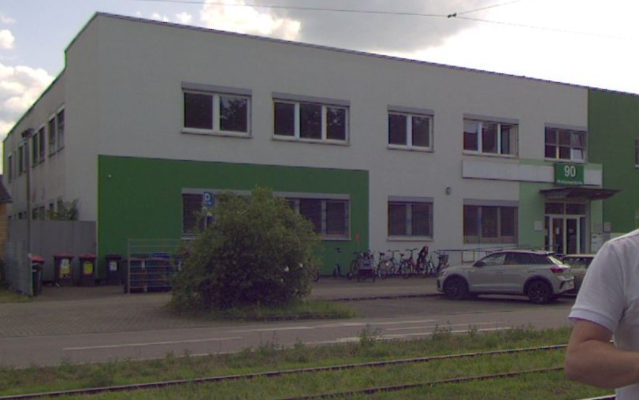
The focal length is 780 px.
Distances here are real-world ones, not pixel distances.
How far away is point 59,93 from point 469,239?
19006 millimetres

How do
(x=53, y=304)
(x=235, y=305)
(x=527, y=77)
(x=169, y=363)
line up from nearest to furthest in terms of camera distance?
1. (x=169, y=363)
2. (x=235, y=305)
3. (x=53, y=304)
4. (x=527, y=77)

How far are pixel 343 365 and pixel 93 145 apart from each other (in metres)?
21.2

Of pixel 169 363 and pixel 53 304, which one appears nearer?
pixel 169 363

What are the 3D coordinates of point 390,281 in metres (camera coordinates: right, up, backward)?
(2.48, -2.69, -26.50)

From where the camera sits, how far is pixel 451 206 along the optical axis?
3516 centimetres

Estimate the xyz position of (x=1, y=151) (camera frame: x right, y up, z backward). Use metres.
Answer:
(-21.47, 3.13, -55.22)

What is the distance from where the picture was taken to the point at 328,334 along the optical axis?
41.4ft

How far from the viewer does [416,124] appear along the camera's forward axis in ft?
119

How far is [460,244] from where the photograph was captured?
35.6 metres

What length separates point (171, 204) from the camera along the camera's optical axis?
29285 millimetres

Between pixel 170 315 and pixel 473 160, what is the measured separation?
2160 centimetres

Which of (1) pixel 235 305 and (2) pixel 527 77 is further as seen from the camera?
(2) pixel 527 77

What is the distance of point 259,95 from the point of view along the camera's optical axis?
31.1 meters

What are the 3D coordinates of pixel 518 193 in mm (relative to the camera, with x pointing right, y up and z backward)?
(9733, 288, -37009)

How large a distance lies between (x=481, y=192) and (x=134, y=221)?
16.0 m

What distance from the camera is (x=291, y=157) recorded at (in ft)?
104

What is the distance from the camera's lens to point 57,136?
36.0m

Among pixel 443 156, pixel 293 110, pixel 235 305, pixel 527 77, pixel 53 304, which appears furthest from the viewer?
pixel 527 77

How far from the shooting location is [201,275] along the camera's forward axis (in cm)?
1865

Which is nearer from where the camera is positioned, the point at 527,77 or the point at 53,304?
the point at 53,304

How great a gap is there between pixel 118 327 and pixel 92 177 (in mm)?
14195

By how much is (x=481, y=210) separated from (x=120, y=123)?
54.9ft
